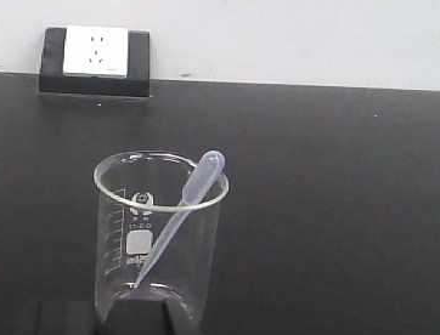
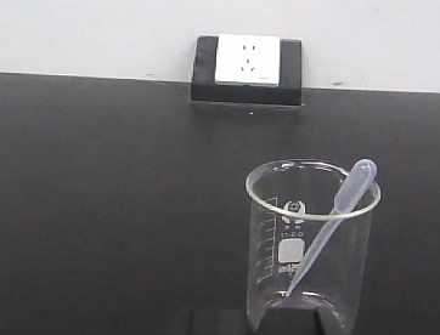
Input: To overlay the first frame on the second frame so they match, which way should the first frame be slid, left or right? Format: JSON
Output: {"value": "right"}
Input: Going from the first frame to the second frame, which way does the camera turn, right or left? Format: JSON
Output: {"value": "left"}
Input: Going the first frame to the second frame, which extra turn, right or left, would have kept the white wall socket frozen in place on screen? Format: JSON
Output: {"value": "right"}
